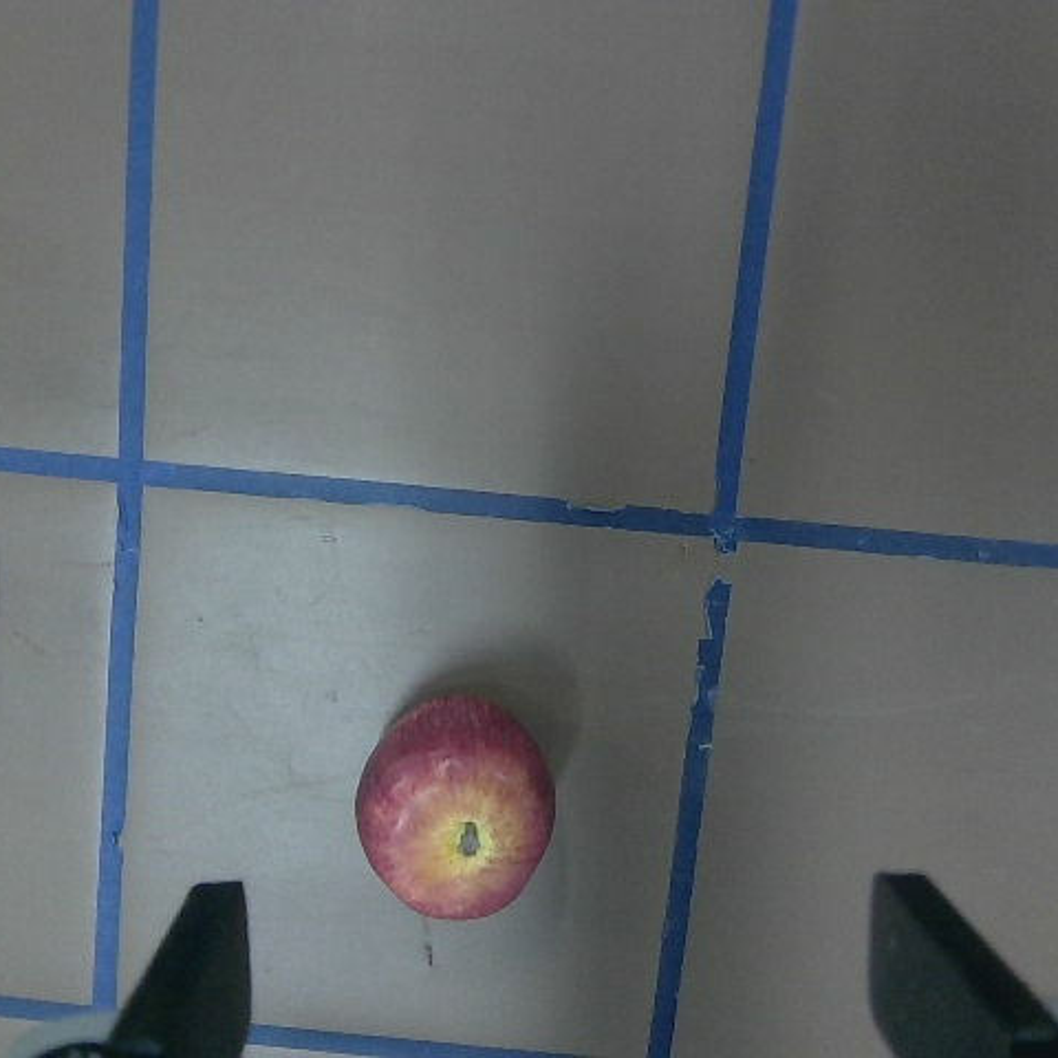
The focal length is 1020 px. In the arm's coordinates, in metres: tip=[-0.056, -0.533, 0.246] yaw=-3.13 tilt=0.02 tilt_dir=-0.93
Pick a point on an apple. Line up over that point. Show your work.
Apple: at (455, 799)
Going straight down, the gripper lands at: (517, 614)
Error right in the image ≈ -0.024 m
Error up in the image ≈ -0.055 m
Image right, in the arm's axes = (cos(yaw), sin(yaw)) = (cos(-3.13), sin(-3.13)) = (-1.000, -0.012)
Image up, in the arm's axes = (-sin(yaw), cos(yaw)) = (0.012, -1.000)
Move = error right × image right + error up × image up = -0.024 × (-1.000, -0.012) + (-0.055) × (0.012, -1.000) = (0.023, 0.055) m
Goal = tip + move = (-0.056, -0.533) + (0.023, 0.055) = (-0.033, -0.478) m
Length of the move = √(0.023² + 0.055²) = 0.060 m
Lined up before the move (within 0.02 m)? 0.060 ≥ 0.02, so no
